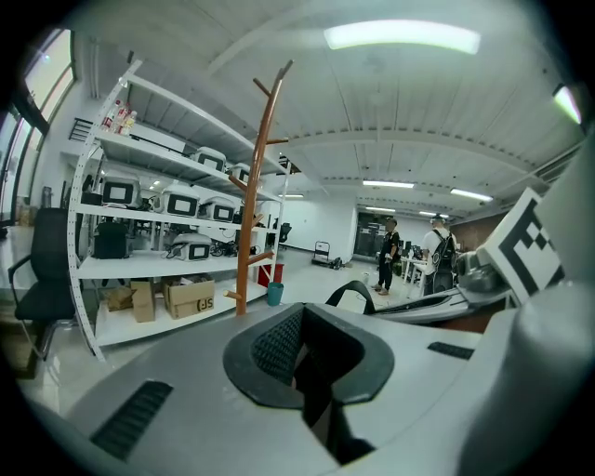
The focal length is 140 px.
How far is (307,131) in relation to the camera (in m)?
2.239

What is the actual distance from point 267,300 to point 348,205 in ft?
13.767

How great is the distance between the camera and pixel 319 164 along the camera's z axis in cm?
340.8

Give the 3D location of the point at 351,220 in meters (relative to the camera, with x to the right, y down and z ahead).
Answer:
(1.811, -0.547, 4.752)

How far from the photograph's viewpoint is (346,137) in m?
2.011

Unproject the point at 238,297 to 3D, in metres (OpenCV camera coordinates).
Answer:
(-0.178, 0.178, 0.366)

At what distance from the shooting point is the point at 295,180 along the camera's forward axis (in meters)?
5.079

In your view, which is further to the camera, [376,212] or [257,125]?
[376,212]

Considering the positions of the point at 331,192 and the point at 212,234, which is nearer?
the point at 212,234

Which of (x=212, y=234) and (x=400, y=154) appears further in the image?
(x=212, y=234)

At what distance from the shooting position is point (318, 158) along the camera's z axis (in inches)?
124.22

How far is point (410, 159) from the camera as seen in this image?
2.268m

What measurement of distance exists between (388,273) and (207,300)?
10.540 feet

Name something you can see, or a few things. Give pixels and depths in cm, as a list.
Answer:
- coat rack (251, 205): 38.3 cm

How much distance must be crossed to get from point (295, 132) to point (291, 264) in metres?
3.351

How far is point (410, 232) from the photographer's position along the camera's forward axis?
4.654 m

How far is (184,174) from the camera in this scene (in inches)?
41.83

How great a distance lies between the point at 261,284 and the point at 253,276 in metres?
0.197
